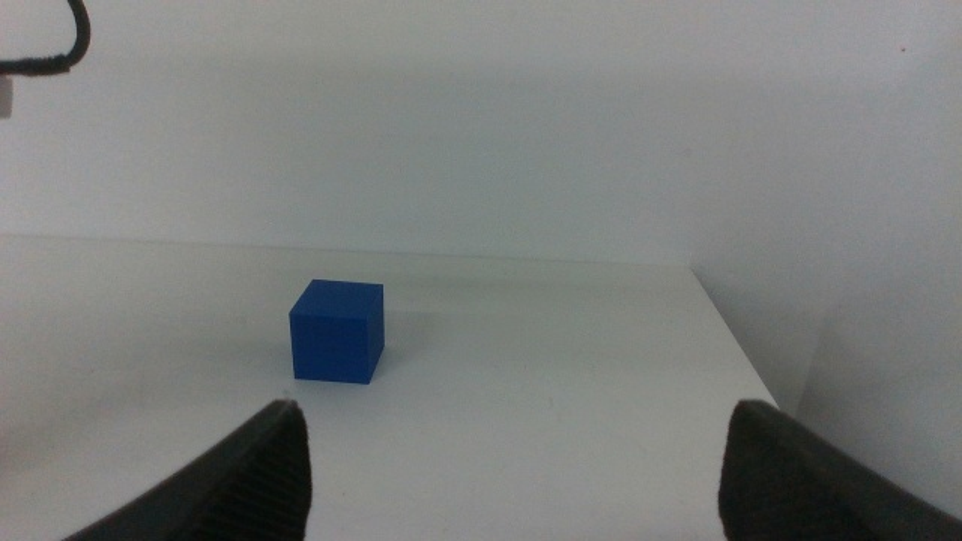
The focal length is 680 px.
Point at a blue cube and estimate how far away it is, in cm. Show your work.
Pixel: (338, 307)
Edges: (333, 381), (341, 281)
Span in pixels = √((341 − 333)² + (381 − 281)²) = 100 px
Actual span ≈ 7.0 cm
Distance from the camera = focal length × actual span ÷ span in pixels = 680 × 7.0 ÷ 100 = 47.6 cm
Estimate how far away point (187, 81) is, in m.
0.584
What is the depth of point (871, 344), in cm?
59.8
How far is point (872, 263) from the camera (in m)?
0.602
